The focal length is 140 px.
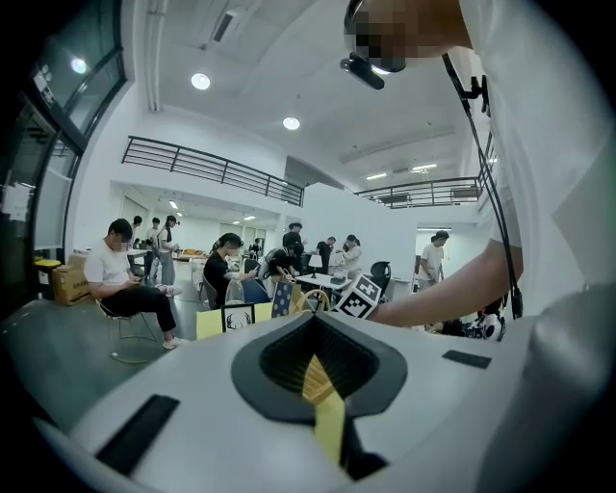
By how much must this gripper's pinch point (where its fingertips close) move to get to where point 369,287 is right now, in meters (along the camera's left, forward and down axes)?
(-0.124, 0.197, 0.042)

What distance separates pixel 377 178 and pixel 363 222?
5160 millimetres

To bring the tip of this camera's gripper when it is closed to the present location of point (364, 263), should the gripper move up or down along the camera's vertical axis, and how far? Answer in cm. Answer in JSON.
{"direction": "down", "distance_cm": 39.2}

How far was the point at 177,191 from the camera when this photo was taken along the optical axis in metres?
2.785

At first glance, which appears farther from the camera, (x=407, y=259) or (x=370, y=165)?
(x=370, y=165)

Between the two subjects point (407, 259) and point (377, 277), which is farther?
point (407, 259)

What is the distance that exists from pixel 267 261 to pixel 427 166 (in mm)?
7416

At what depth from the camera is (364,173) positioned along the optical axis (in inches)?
271.26

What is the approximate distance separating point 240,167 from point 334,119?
3.391 metres

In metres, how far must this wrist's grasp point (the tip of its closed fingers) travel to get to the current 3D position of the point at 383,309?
0.257

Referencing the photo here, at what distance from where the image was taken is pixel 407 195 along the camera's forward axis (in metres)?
4.225

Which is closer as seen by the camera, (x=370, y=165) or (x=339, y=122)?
(x=339, y=122)

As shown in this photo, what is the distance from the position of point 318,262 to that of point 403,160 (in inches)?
252.12

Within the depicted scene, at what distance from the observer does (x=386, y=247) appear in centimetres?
308.7

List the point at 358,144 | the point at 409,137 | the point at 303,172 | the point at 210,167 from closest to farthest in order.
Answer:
1. the point at 210,167
2. the point at 409,137
3. the point at 358,144
4. the point at 303,172

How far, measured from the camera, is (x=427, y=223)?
379.4 cm

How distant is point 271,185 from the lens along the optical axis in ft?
15.611

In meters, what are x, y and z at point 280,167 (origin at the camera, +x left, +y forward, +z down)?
(1.070, 4.901, -2.832)

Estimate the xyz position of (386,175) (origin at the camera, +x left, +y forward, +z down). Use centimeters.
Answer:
(-387.9, 654.0, -351.4)

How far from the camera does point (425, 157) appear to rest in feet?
15.242

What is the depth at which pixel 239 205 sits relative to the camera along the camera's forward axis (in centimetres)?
404.7

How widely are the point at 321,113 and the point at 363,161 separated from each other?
3.059 metres

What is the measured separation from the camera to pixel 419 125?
331.8 centimetres

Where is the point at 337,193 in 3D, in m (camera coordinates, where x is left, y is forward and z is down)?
(-0.814, 4.178, -1.543)

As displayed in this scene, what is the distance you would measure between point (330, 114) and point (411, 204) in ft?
13.096

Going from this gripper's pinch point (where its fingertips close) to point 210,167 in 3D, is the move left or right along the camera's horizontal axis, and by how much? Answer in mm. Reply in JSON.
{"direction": "left", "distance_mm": 2760}

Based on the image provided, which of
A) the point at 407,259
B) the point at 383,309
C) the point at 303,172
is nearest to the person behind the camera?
the point at 383,309
